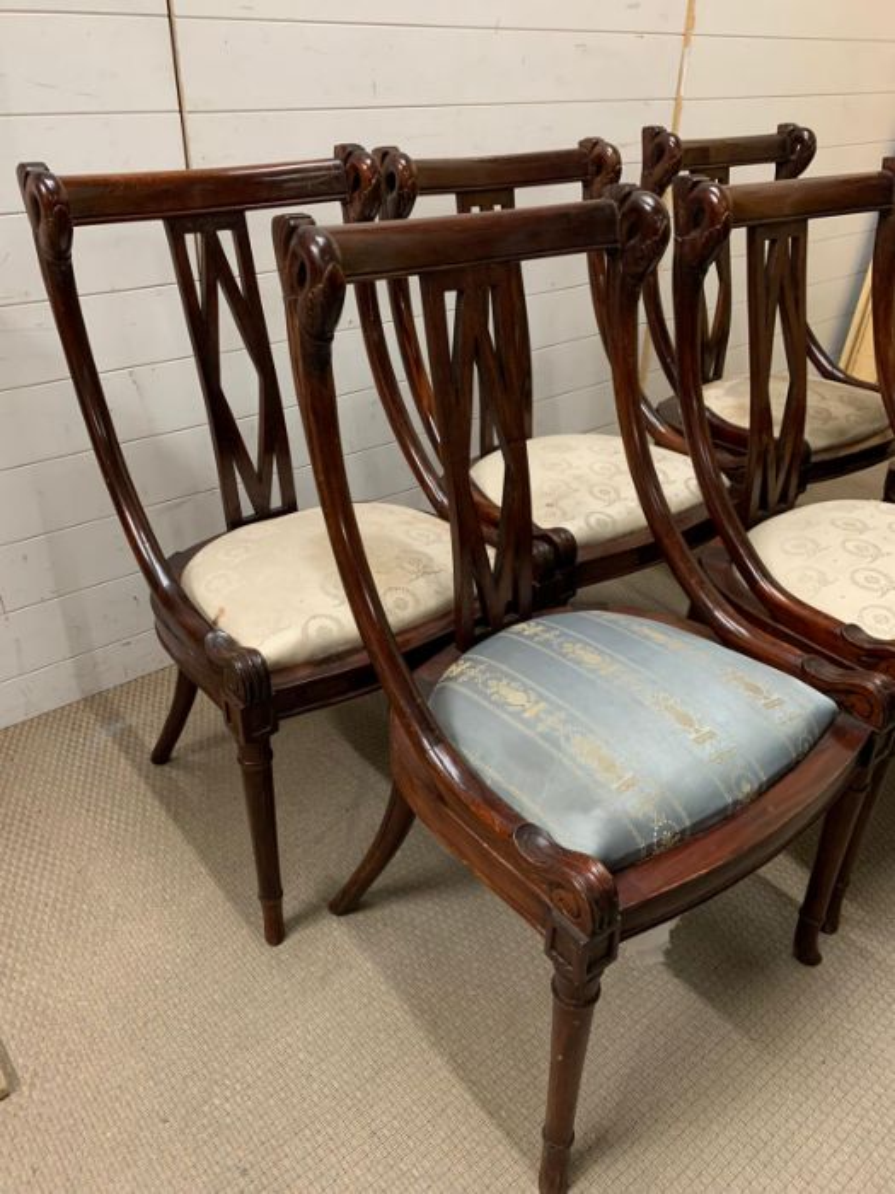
the curved chair arm support @ (91, 391) to the seat cushion @ (623, 727) dist:
2.5 feet
more remote of the seat cushion @ (623, 727) and the curved chair arm support @ (91, 391):
the curved chair arm support
dist the spot at pixel (224, 7) to the spot at pixel (606, 906):
4.5 feet
further back: the spot at pixel (321, 860) or the spot at pixel (606, 906):
the spot at pixel (321, 860)
